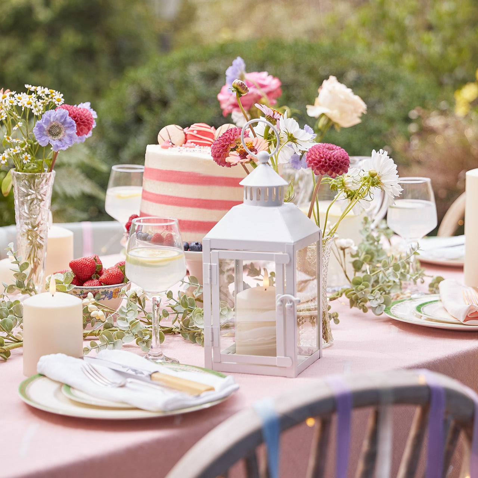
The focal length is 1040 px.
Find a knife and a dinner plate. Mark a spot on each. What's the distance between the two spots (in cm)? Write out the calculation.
Knife: at (154, 377), depth ~ 131.7 cm
Dinner plate: at (75, 407), depth ~ 126.2 cm
Difference across the image ~ 9.5 cm
Depth difference = 131.7 - 126.2 = 5.5 cm
Total distance = sqrt(difference across the image**2 + depth difference**2) = sqrt(9.5**2 + 5.5**2) = 11.0 cm
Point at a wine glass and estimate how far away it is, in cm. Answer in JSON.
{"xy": [155, 267], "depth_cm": 140.8}
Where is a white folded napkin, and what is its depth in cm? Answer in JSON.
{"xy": [134, 391], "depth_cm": 128.1}
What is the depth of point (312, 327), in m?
1.458
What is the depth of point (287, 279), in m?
1.368
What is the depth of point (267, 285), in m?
1.406
